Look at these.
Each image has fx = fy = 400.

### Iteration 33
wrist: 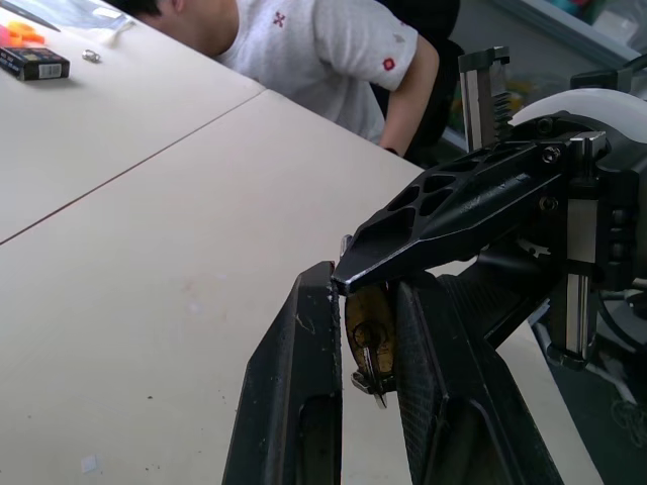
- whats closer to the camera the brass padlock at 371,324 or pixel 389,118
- the brass padlock at 371,324

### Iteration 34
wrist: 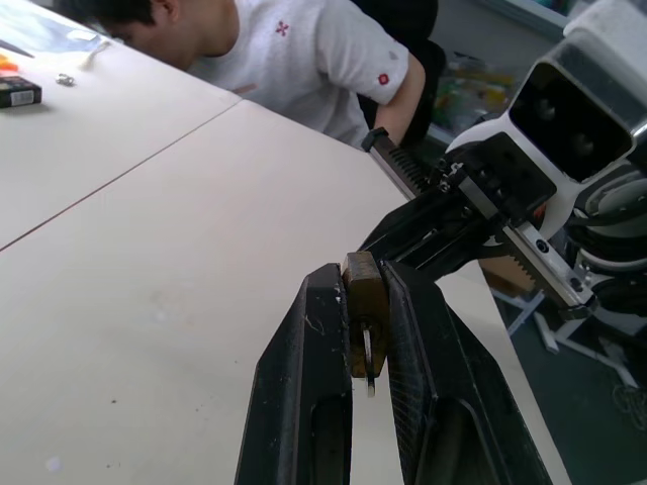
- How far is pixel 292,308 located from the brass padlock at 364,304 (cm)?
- 1.8 centimetres
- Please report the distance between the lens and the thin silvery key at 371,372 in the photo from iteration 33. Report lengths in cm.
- 8.8 centimetres
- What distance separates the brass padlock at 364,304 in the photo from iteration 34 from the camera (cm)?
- 8.8 centimetres
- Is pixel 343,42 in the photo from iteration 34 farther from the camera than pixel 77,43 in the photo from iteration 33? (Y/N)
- Y
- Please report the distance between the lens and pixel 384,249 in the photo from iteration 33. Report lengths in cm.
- 8.7 centimetres
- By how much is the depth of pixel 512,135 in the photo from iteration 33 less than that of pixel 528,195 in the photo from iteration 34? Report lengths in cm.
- 2.1 centimetres
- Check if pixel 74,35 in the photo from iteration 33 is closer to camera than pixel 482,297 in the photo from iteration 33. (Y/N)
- N
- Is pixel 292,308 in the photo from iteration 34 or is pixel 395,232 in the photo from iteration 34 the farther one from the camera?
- pixel 395,232 in the photo from iteration 34
